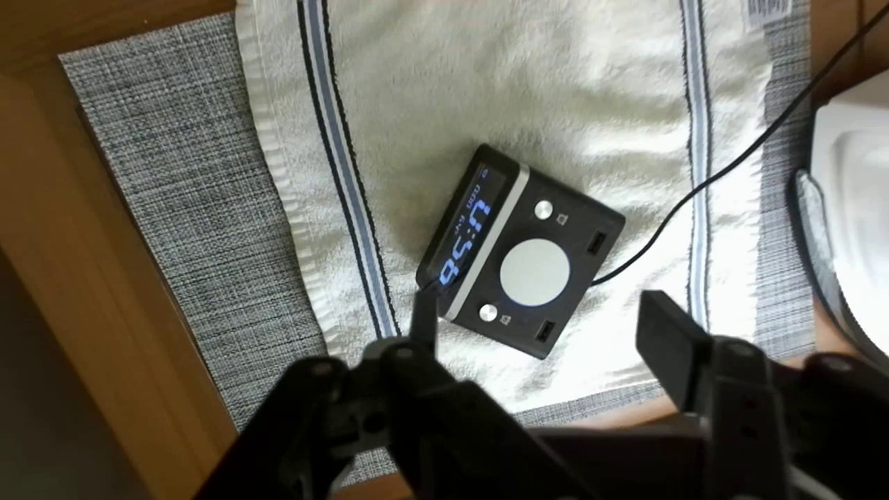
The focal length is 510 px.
What's the distance from my viewpoint to the alarm clock in m?
around 0.278 metres

How wide should I open the fingers to get around the alarm clock in m?
around 0.097 metres

